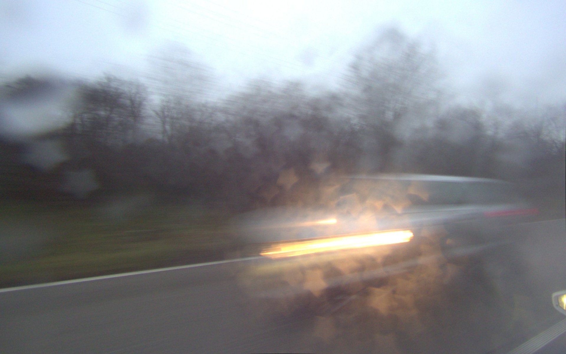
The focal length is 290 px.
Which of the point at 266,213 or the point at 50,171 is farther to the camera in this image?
the point at 266,213

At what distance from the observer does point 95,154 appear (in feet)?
29.7

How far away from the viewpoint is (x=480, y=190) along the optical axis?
14.9ft

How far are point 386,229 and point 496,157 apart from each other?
19.0m

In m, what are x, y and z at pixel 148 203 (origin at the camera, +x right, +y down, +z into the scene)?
(-3.97, 0.69, 8.42)

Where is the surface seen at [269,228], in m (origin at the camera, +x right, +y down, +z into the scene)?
(-0.46, 1.44, 8.87)

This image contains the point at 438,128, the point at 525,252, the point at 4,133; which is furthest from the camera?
the point at 438,128

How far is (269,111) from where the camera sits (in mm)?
13108

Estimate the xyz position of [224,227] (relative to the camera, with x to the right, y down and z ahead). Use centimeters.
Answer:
(-175, 132, 836)

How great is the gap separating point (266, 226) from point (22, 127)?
695cm

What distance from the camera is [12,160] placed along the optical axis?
7.65 m

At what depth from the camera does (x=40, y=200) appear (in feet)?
23.9

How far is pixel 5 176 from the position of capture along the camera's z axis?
6.98 metres

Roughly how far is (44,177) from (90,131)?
63.5 inches

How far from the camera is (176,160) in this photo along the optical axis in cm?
941

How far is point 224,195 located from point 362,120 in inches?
294

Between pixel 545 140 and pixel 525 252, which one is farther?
pixel 545 140

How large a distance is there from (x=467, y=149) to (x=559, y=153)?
16318 mm

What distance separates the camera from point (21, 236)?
6355 millimetres

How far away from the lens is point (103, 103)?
8168 mm

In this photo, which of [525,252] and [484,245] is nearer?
[484,245]

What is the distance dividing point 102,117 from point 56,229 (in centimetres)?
337

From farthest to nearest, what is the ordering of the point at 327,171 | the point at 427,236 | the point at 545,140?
the point at 545,140, the point at 327,171, the point at 427,236
